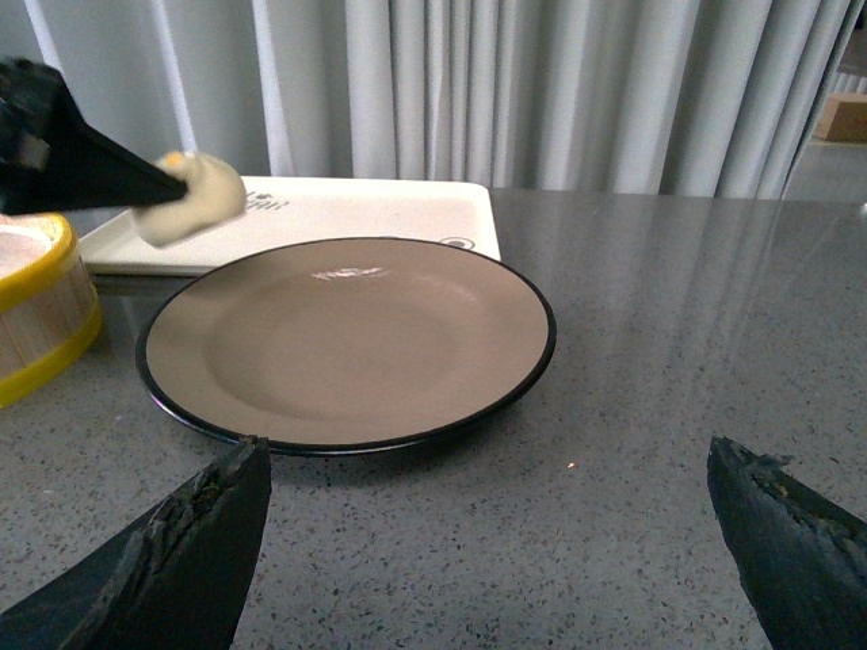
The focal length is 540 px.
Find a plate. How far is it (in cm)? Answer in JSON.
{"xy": [354, 340], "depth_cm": 35.0}
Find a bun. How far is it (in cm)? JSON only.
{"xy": [191, 197], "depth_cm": 28.5}
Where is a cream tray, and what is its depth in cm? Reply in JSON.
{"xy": [367, 209], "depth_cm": 62.6}
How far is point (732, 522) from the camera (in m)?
0.092
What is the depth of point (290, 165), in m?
0.704
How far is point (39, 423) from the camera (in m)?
0.299
